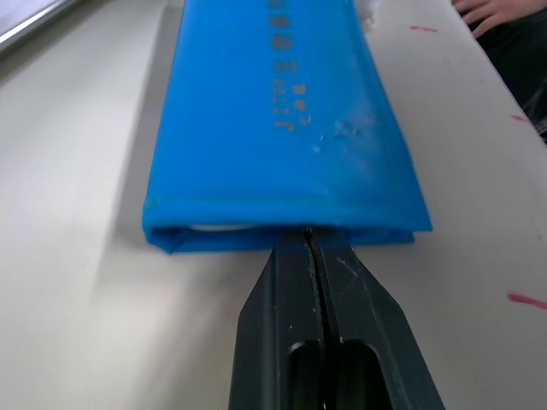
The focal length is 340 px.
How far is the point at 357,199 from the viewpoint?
94 millimetres

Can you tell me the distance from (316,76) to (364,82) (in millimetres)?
19

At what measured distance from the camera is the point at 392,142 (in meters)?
0.11

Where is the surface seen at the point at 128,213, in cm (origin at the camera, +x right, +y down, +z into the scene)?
(-4.8, 0.3, 11.2)

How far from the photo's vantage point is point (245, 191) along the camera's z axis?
0.302 ft

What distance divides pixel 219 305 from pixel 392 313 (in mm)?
51

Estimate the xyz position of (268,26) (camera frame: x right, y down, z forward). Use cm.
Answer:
(-0.2, -7.7, 14.4)

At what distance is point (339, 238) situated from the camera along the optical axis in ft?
0.27

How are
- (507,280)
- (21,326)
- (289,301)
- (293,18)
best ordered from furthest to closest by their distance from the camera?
1. (293,18)
2. (507,280)
3. (21,326)
4. (289,301)

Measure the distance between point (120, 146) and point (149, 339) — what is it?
0.08m

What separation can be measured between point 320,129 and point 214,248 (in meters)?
0.05

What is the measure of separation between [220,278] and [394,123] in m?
0.08

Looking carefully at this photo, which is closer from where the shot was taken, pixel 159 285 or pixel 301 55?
pixel 159 285

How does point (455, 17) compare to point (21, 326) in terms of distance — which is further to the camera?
point (455, 17)

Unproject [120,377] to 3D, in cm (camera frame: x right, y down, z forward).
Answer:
(-3.8, 4.3, 8.3)

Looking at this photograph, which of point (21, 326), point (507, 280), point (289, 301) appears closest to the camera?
point (289, 301)

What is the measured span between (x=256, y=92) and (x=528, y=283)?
11.2cm

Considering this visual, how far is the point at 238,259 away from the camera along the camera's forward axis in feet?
0.34

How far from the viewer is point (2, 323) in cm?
8.8

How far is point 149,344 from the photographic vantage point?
0.09 metres

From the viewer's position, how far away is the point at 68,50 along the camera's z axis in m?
0.17

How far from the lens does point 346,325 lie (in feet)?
0.19

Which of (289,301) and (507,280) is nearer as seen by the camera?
(289,301)
